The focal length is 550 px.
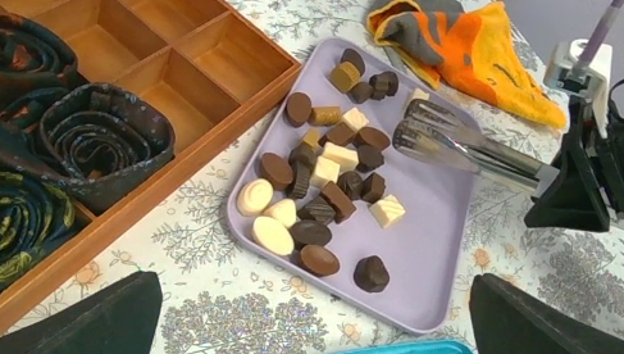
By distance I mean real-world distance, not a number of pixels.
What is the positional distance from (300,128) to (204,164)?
114 millimetres

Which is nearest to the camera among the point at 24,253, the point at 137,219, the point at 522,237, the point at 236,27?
the point at 24,253

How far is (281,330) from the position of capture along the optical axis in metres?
0.431

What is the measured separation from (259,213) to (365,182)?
118 millimetres

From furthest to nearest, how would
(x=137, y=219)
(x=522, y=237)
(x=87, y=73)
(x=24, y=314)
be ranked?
(x=522, y=237) → (x=87, y=73) → (x=137, y=219) → (x=24, y=314)

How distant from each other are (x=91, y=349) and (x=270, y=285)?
1.152 ft

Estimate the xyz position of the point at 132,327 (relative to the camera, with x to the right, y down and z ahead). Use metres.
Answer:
(-0.042, 0.035, 0.127)

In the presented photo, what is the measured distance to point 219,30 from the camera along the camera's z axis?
21.58 inches

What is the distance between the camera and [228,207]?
18.11 inches

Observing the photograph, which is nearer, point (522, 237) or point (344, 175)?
point (344, 175)

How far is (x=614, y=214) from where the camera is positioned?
1.575 feet

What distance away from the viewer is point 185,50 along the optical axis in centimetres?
51.7

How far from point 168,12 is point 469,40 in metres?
0.375

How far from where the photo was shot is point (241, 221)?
46.6cm

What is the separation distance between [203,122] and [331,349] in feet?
0.762

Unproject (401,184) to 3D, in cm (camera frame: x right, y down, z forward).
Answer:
(9.2, 0.8, 56.7)

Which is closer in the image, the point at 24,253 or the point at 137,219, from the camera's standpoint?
the point at 24,253

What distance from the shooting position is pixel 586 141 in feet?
1.485

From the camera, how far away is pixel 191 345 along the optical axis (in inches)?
15.67

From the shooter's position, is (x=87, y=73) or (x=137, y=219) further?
(x=87, y=73)

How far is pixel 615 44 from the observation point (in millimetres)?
803

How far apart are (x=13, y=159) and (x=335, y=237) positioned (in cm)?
27.1

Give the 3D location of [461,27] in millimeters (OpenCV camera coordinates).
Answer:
(188, -187, 699)
